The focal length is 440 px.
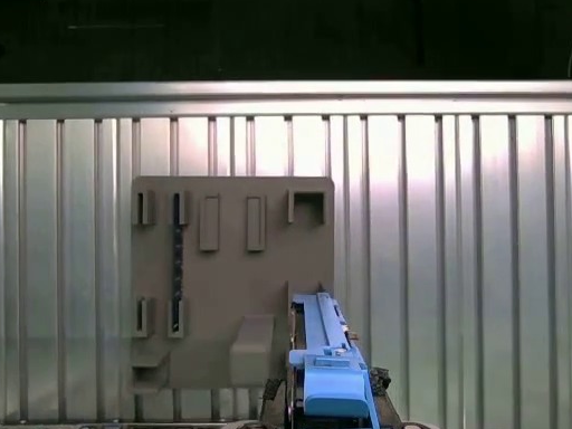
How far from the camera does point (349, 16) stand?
4.117 feet

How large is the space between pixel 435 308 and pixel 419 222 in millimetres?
92

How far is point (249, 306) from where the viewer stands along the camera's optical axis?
45.0cm

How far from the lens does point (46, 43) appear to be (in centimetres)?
126.7

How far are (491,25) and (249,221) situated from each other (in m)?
1.163

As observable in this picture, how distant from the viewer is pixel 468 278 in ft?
1.509

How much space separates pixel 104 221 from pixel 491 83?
0.429 meters

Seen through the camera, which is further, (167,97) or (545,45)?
(545,45)

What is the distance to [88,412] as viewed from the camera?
456 millimetres

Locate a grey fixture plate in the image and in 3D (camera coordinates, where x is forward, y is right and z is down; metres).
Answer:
[232,265], at (0.449, -0.053, 0.051)

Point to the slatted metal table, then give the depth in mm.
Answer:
(499, 277), 460 mm

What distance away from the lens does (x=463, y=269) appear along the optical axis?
1.510ft

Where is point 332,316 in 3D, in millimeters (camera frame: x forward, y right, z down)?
(209, 22, 48)

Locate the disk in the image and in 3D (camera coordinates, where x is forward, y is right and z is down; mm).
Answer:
(326, 349), at (164, 15, 50)

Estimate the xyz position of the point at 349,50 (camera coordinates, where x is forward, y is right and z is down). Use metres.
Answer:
(1.252, 0.180, -0.465)

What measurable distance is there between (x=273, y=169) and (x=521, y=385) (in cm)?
34.8

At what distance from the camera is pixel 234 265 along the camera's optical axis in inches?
17.68

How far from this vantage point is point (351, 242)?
0.461 meters

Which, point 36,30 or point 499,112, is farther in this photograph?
point 36,30
